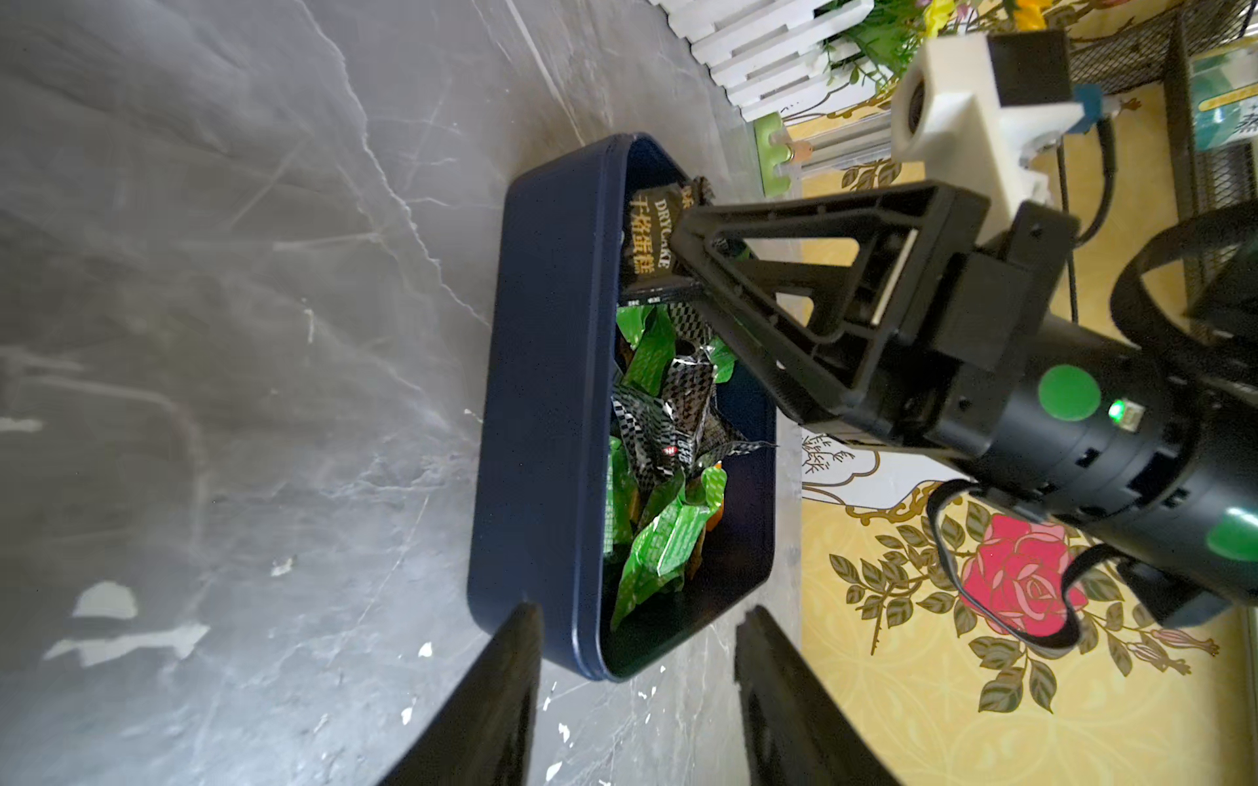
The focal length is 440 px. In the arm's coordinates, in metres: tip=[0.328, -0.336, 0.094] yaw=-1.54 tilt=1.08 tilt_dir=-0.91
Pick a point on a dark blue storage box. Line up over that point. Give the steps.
Dark blue storage box: at (548, 397)
Spot straight below the gripper: (404, 557)
Gap right in the picture: about 0.030 m
Gap up in the picture: about 0.050 m
Picture right, in the arm's axes = (cos(yaw), sin(yaw)) = (cos(-1.54), sin(-1.54)) = (0.031, -1.000)
Picture up, in the arm's axes = (-sin(yaw), cos(yaw)) = (1.000, 0.031)
Move = gap right * picture right + gap up * picture up = 0.030 * (0.031, -1.000) + 0.050 * (1.000, 0.031) = (0.051, -0.028) m
Target = tip + move = (0.328, -0.336) + (0.051, -0.028) = (0.379, -0.364) m
Distance to move = sqrt(0.051^2 + (-0.028)^2) = 0.058 m
Lined up before the move (within 0.02 m)? 0.058 >= 0.02, so no
